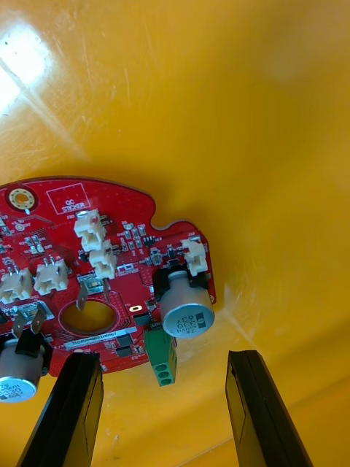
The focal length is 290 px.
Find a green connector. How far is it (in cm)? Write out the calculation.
Location: (160, 349)
Endpoints: (157, 329), (165, 384)
Span in pixels = sqrt((165 - 157)**2 + (384 - 329)**2) = 56 px
Physical span ~ 2.1 cm
Distance from the camera = focal length * physical span / span in pixels = 290 * 2.1 / 56 = 10.9 cm
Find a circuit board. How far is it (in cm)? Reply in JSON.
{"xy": [36, 226], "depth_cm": 8.5}
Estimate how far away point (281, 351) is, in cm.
13.1
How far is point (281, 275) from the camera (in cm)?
11.2
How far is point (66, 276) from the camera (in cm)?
9.2
